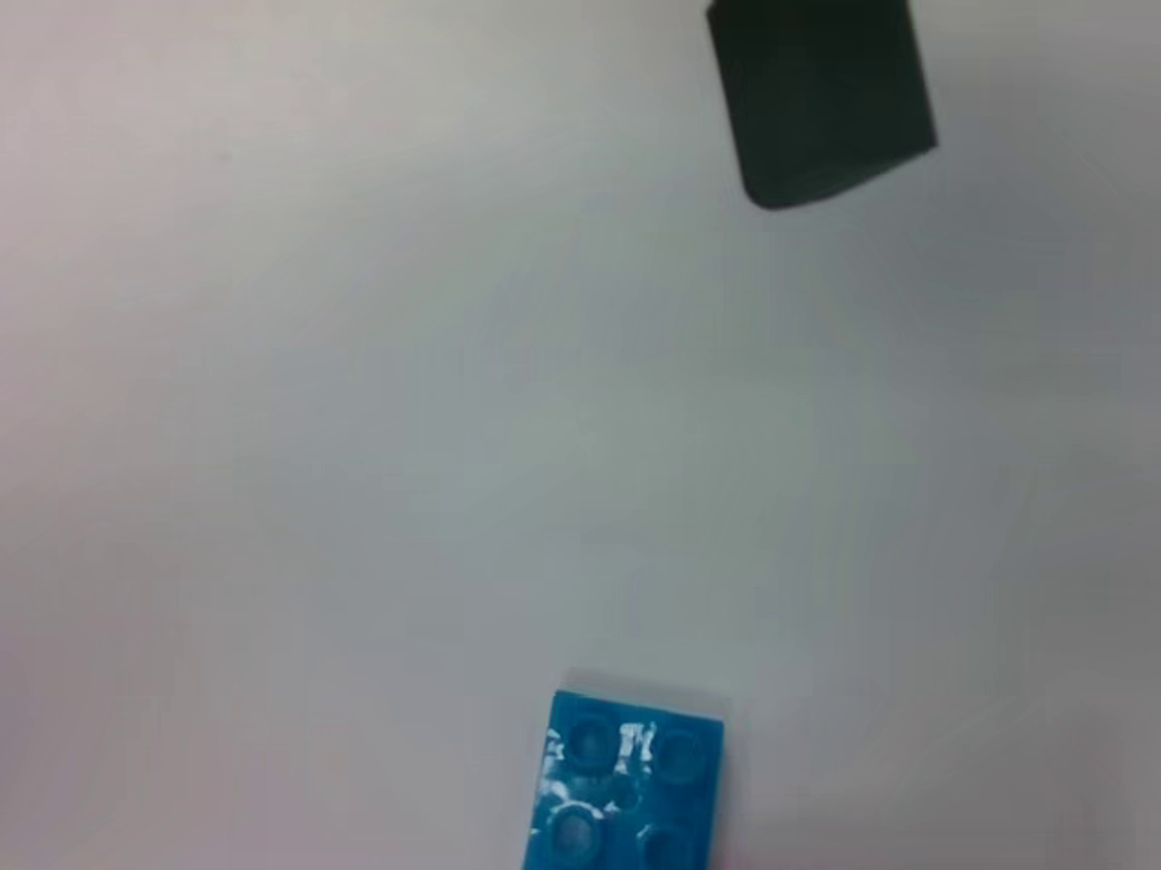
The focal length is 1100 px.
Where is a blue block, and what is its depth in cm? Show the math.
Location: (626, 787)
Edges: (539, 779), (713, 807)
Apparent span = sqrt((713 - 539)^2 + (807 - 779)^2) = 176 px
Real span: about 3.0 cm
Distance = focal length * real span / apparent span = 1100 * 3.0 / 176 = 18.8 cm
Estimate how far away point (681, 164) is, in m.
0.239
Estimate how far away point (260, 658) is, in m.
0.205
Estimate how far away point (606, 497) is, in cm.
21.5
